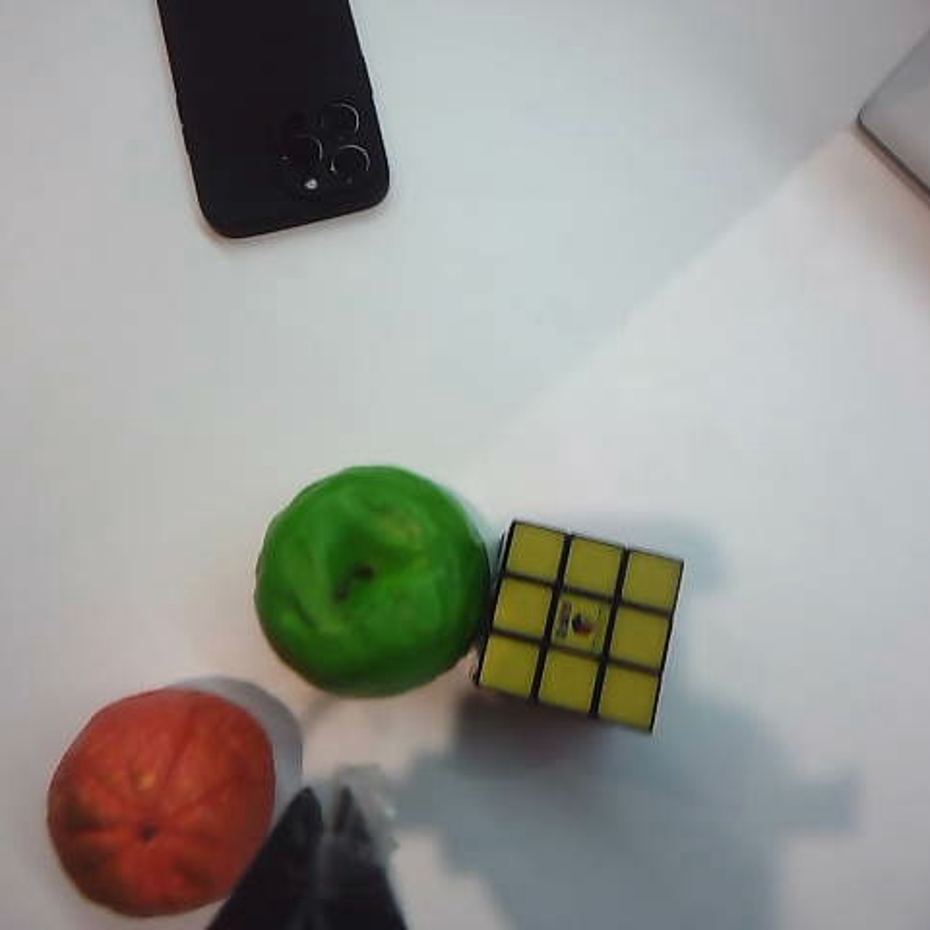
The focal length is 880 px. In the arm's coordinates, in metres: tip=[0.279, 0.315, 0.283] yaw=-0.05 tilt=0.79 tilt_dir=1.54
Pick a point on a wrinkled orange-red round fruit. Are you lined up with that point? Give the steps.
Wrinkled orange-red round fruit: at (161, 793)
Spot straight below the gripper: (406, 714)
Gap right in the image: about -0.071 m
Gap up in the image: about -0.022 m
Image right, in the arm's axes = (cos(yaw), sin(yaw)) = (cos(-0.05), sin(-0.05)) = (0.999, -0.050)
Image up, in the arm's axes = (-sin(yaw), cos(yaw)) = (0.050, 0.999)
Move = gap right * image right + gap up * image up = -0.071 * (0.999, -0.050) + (-0.022) * (0.050, 0.999) = (-0.072, -0.018) m
Goal = tip + move = (0.279, 0.315) + (-0.072, -0.018) = (0.207, 0.297) m
Length of the move = sqrt((-0.072)^2 + (-0.018)^2) = 0.074 m
Lined up (within 0.02 m)? 0.074 >= 0.02, so no
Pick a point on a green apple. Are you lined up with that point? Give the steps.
Green apple: at (372, 562)
Spot straight below the gripper: (406, 714)
Gap right in the image: about -0.009 m
Gap up in the image: about 0.048 m
Image right, in the arm's axes = (cos(yaw), sin(yaw)) = (cos(-0.05), sin(-0.05)) = (0.999, -0.050)
Image up, in the arm's axes = (-sin(yaw), cos(yaw)) = (0.050, 0.999)
Move = gap right * image right + gap up * image up = -0.009 * (0.999, -0.050) + 0.048 * (0.050, 0.999) = (-0.007, 0.048) m
Goal = tip + move = (0.279, 0.315) + (-0.007, 0.048) = (0.272, 0.363) m
Length of the move = sqrt((-0.007)^2 + 0.048^2) = 0.049 m
Lined up (within 0.02 m)? 0.049 >= 0.02, so no
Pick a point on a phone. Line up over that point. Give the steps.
Phone: at (270, 72)
Spot straight below the gripper: (406, 714)
Gap right in the image: about -0.062 m
Gap up in the image: about 0.259 m
Image right, in the arm's axes = (cos(yaw), sin(yaw)) = (cos(-0.05), sin(-0.05)) = (0.999, -0.050)
Image up, in the arm's axes = (-sin(yaw), cos(yaw)) = (0.050, 0.999)
Move = gap right * image right + gap up * image up = -0.062 * (0.999, -0.050) + 0.259 * (0.050, 0.999) = (-0.049, 0.262) m
Goal = tip + move = (0.279, 0.315) + (-0.049, 0.262) = (0.230, 0.577) m
Length of the move = sqrt((-0.049)^2 + 0.262^2) = 0.267 m
Lined up before the move (within 0.02 m)? 0.267 >= 0.02, so no
